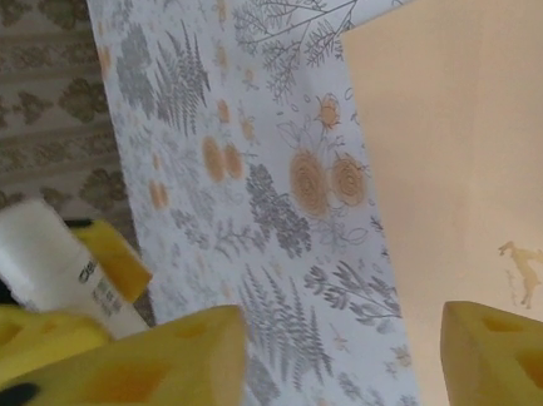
To lose sight of the envelope as quickly as possible by panning, which way should the camera go, right or left?
A. left
B. right
Answer: A
On a round trip from its current spot to the envelope and back, does the gripper's return leg head left in the camera view?
A. yes
B. no
Answer: A
